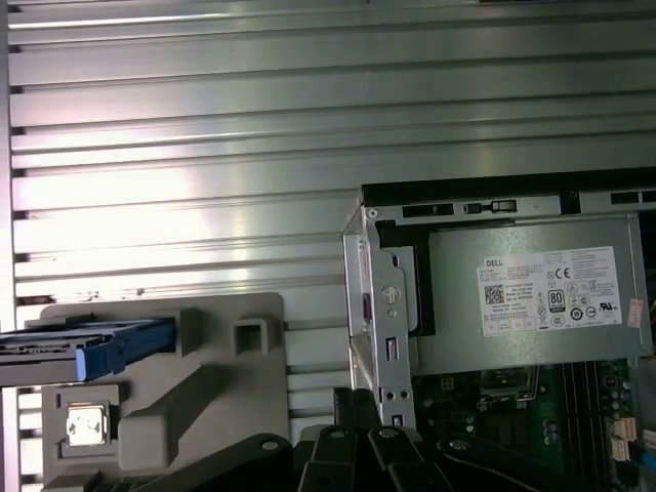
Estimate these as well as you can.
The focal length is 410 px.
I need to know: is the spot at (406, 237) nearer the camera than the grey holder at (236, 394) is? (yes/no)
yes
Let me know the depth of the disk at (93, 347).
about 211 mm
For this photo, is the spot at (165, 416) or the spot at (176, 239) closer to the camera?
the spot at (165, 416)
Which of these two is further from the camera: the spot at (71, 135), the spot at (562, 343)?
the spot at (71, 135)
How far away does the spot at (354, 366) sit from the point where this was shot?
about 337 mm
